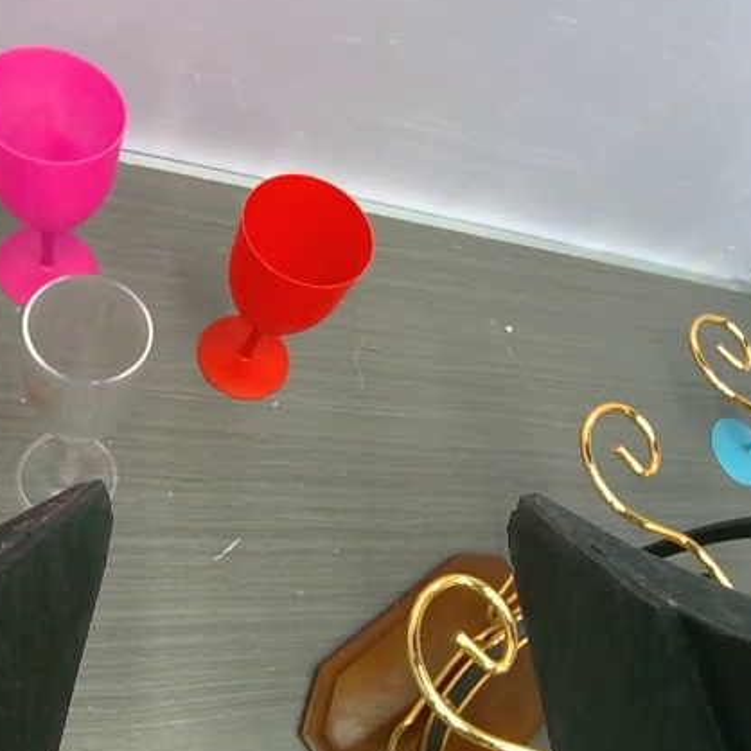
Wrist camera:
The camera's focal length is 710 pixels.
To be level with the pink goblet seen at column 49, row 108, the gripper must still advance 34.4cm.
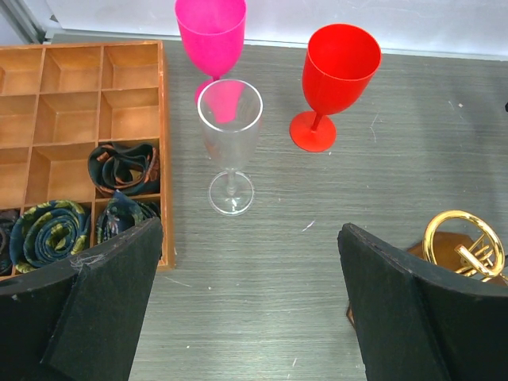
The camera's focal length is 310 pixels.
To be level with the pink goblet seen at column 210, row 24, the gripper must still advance 35.3cm.
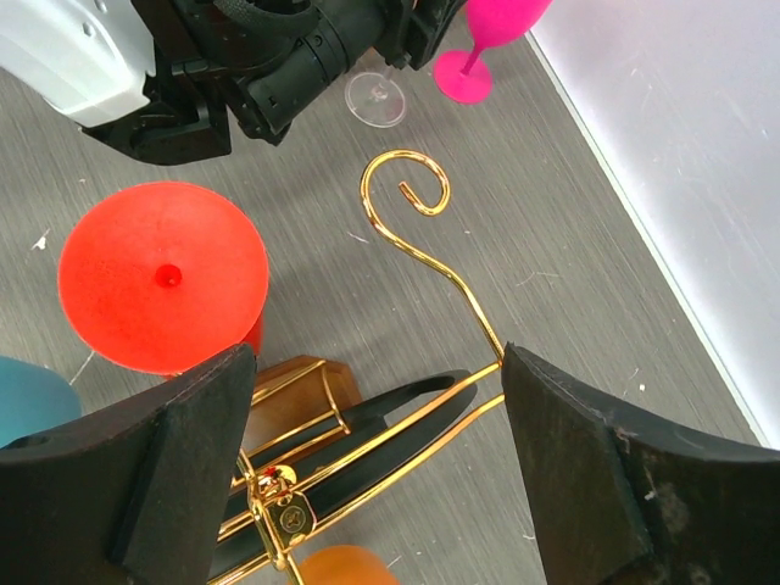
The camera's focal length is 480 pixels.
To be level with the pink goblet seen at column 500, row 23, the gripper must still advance 41.3cm.
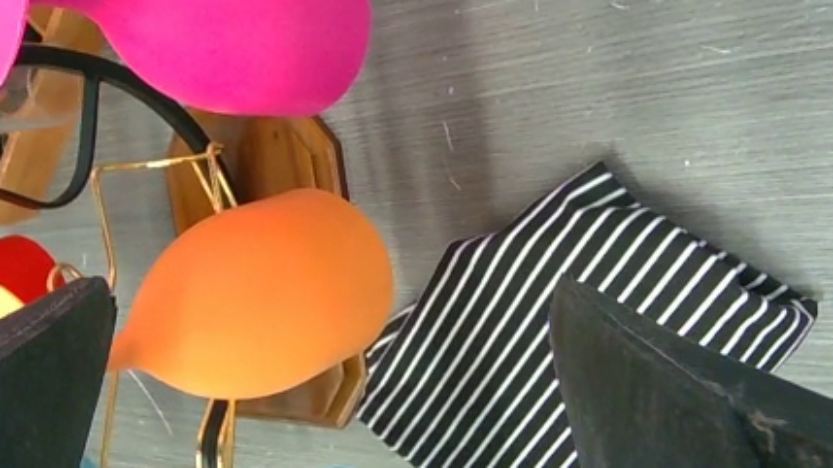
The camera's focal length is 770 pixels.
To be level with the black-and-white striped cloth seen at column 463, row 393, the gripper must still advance 10.5cm.
